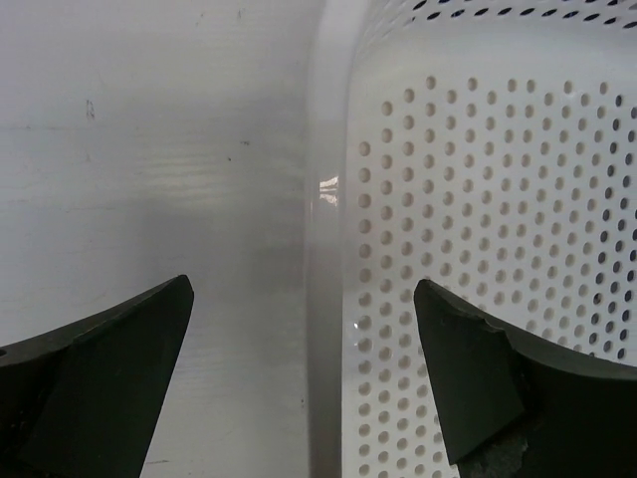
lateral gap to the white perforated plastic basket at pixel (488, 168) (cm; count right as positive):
+8.9
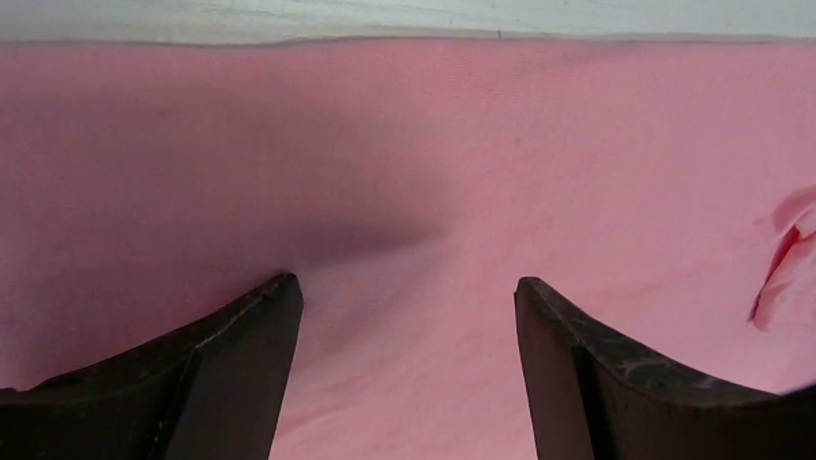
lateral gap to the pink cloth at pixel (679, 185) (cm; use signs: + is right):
+11.6
